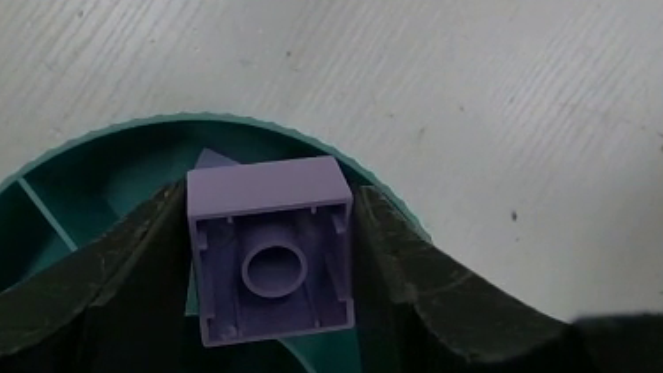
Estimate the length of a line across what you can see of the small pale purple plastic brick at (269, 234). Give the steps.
Real size: about 3.6 cm
Edges: (268, 162), (271, 335)
Apparent size = sqrt((271 - 268)^2 + (335 - 162)^2) = 173 px
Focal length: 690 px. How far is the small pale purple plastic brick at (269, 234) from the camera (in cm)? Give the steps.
Distance = focal length * real size / apparent size = 690 * 3.6 / 173 = 14.4 cm
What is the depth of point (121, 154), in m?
0.232
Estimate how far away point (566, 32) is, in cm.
28.8
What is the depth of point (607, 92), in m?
0.291
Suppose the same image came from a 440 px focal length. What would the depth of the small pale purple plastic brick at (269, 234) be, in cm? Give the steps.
Distance = focal length * real size / apparent size = 440 * 3.6 / 173 = 9.2 cm
